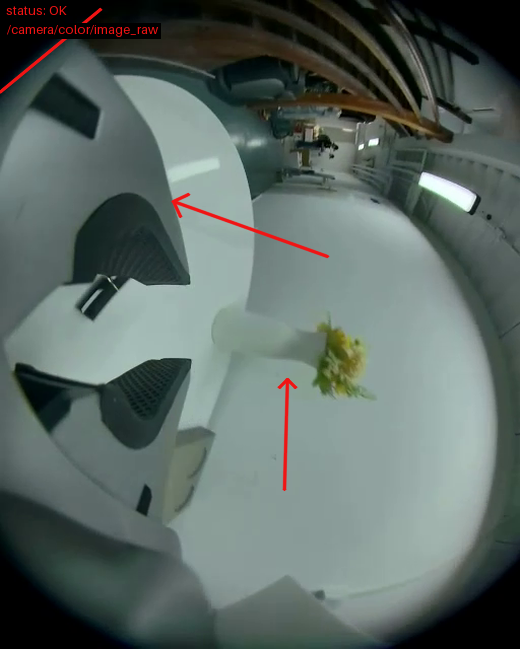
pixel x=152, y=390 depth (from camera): 61 mm
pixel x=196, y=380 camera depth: 309 mm
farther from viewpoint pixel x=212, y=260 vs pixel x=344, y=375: pixel x=212, y=260
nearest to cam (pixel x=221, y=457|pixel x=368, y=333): pixel x=221, y=457
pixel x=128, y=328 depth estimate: 148 mm
